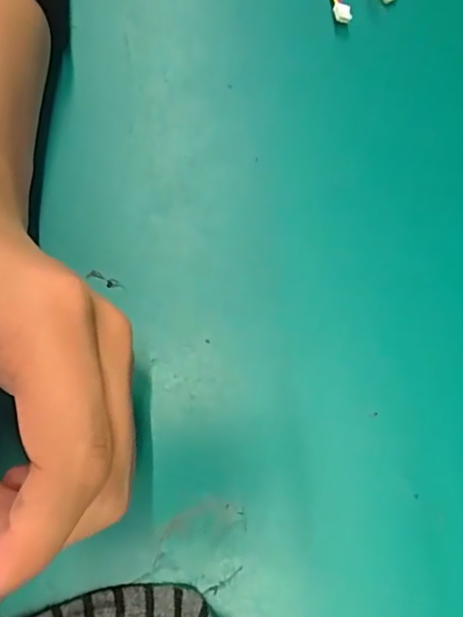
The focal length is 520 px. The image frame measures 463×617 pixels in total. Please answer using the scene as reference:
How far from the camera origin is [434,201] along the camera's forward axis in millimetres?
377

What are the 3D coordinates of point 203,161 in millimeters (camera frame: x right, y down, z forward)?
(-26, -126, 475)

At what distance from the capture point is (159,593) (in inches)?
7.42

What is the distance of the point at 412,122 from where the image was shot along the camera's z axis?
345mm

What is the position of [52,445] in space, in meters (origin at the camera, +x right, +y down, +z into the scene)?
(-0.042, 0.033, 0.120)

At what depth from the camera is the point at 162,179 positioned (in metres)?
0.51

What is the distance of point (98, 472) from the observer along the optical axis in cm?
12.1

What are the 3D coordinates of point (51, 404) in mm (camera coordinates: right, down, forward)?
(-44, 24, 124)

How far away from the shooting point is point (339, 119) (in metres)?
0.39

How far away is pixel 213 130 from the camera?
1.492 feet

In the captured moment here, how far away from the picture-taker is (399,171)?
374 millimetres

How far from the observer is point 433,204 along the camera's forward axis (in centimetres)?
37.9
